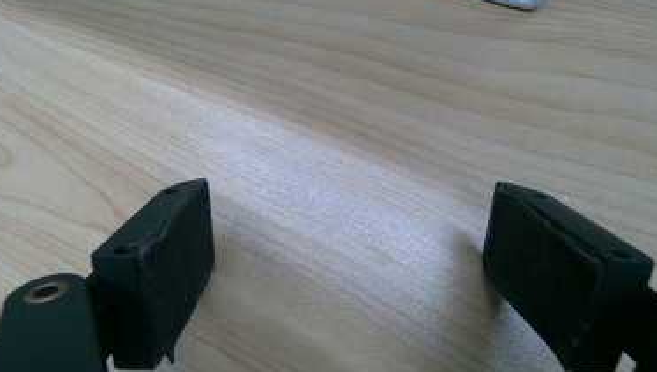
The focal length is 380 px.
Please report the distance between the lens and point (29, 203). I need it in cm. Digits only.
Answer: 11.0
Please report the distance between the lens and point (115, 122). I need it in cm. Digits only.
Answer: 12.4
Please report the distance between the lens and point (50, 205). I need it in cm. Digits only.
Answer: 11.0
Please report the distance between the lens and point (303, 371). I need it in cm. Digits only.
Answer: 9.1
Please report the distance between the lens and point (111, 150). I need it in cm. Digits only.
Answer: 11.9
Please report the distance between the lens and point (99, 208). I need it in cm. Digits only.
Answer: 11.0
